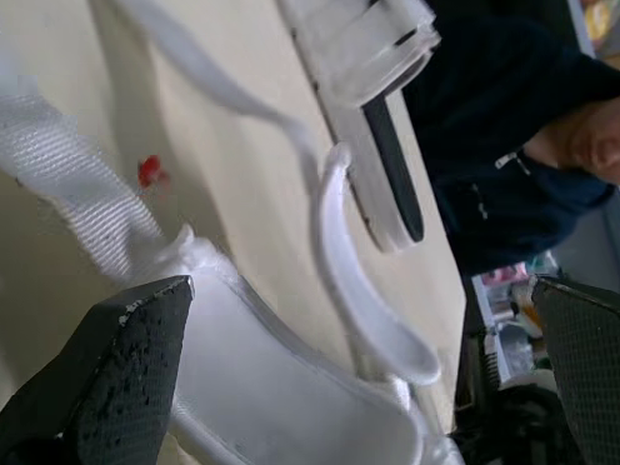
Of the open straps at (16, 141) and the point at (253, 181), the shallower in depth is the open straps at (16, 141).
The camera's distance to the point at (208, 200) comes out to 19 cm.
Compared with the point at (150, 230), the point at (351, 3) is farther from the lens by 20 cm.
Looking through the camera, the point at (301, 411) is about 11 cm away.
